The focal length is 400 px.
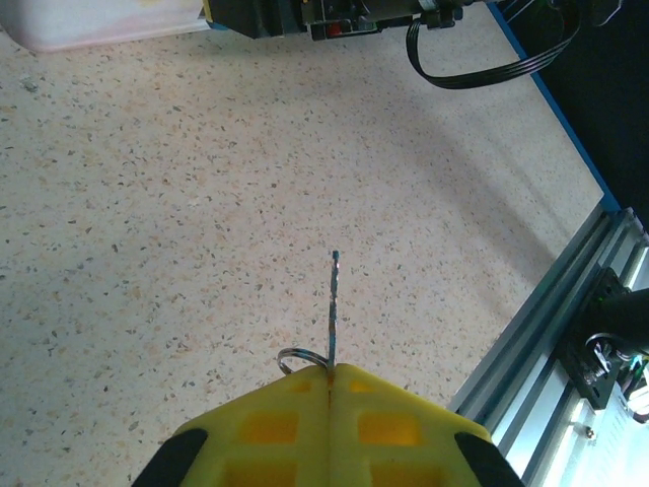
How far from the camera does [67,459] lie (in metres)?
0.155

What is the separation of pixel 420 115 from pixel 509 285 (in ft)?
0.608

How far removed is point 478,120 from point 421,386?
32.3 cm

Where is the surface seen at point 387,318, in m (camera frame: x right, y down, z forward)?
(0.044, 0.052, 0.272)

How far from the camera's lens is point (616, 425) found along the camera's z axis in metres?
0.380

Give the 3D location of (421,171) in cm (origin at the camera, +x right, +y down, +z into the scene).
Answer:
(8.7, -6.4, 35.5)

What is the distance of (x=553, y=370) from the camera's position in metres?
0.361

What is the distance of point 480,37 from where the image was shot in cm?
55.0

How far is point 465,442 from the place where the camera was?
0.060 meters

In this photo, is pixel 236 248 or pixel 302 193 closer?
pixel 236 248

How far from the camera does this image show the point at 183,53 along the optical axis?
0.842ft

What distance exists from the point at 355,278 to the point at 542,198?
32.7 centimetres

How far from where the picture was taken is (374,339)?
25.9 cm

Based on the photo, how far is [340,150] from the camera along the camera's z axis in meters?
0.306

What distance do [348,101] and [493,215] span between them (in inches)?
7.35

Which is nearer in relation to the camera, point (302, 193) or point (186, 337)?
point (186, 337)

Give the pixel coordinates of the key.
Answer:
[334, 305]

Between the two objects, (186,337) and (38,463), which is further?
(186,337)
